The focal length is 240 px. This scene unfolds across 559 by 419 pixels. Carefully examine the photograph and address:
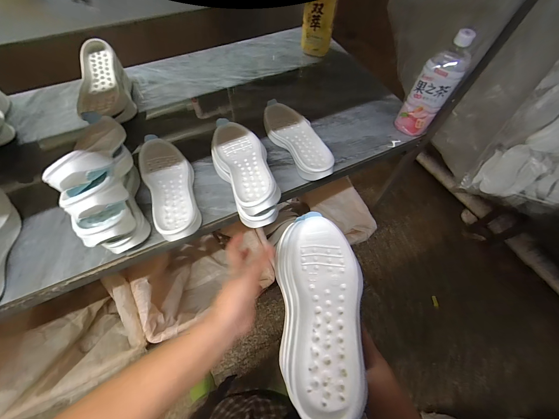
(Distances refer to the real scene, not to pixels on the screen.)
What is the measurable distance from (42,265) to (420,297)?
158.6 cm

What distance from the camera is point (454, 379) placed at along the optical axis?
1139 mm

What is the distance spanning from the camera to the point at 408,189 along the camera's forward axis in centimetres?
165.5

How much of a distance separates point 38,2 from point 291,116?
50.1cm

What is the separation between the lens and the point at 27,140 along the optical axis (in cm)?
60.7

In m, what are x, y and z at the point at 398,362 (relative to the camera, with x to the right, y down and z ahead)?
(0.609, 0.779, 1.204)

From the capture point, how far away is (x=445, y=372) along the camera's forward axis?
115.8 cm

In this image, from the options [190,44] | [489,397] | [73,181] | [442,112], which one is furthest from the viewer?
[190,44]

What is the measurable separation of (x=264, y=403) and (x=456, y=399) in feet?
3.939

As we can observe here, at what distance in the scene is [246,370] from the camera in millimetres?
1158

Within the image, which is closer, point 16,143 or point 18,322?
point 16,143

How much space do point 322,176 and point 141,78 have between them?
2.125ft

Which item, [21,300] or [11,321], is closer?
[21,300]

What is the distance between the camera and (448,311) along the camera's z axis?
1.291 metres

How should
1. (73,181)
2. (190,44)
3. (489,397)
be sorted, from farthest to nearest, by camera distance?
(190,44) > (489,397) > (73,181)

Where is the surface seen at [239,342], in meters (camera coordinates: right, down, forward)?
(-0.205, 0.684, 1.217)

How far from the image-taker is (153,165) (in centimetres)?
54.1

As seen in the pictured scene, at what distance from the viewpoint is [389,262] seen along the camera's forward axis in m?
1.440

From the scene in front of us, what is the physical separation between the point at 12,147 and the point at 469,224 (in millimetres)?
2185

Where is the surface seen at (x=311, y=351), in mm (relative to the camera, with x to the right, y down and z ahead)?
(39, 173, 286)

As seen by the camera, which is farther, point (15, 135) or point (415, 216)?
point (415, 216)

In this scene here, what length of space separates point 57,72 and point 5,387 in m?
1.140

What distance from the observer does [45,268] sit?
44.9cm
